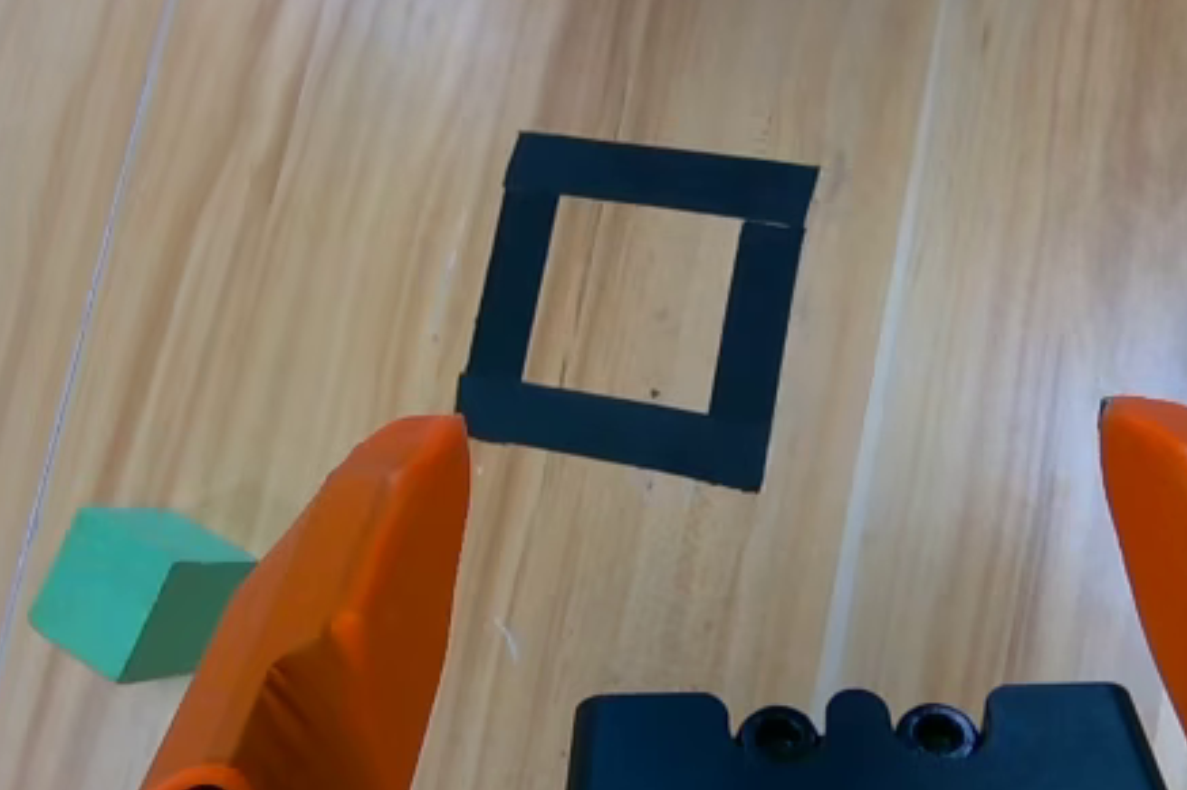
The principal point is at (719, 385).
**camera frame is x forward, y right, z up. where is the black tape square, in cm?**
32.5, 1.5, 1.8

